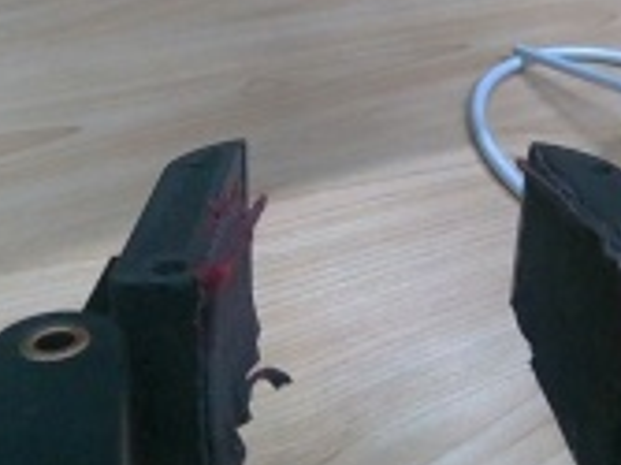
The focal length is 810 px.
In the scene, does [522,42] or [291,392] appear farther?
[522,42]

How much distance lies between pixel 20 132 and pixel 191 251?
0.217 metres

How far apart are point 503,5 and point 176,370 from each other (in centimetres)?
35.7

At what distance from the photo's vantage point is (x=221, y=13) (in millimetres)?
349

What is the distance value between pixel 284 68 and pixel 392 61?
4.9 centimetres

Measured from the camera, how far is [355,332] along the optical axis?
0.763 ft

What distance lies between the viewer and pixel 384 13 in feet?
1.214

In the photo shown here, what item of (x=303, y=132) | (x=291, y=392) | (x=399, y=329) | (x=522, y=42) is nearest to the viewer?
(x=291, y=392)

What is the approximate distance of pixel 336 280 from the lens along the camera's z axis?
24.7 cm

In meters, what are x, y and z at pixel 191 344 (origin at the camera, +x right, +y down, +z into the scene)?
(-0.011, 0.010, 0.075)

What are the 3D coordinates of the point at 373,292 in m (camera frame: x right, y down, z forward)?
(0.019, 0.018, 0.245)

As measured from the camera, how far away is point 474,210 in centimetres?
27.8

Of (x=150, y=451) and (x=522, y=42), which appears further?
(x=522, y=42)

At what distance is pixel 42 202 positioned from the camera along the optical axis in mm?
252

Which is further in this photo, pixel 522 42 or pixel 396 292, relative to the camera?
pixel 522 42

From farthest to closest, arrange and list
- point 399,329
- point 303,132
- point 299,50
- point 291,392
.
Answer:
point 299,50
point 303,132
point 399,329
point 291,392

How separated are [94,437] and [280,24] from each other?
1.008ft

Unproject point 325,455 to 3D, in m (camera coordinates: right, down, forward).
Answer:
(0.004, 0.055, 0.204)

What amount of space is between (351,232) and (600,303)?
181mm

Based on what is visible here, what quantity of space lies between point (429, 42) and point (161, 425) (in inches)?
11.92

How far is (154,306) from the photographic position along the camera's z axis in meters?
0.075

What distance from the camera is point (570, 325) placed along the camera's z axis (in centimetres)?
9.0

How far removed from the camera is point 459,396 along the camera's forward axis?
8.75 inches
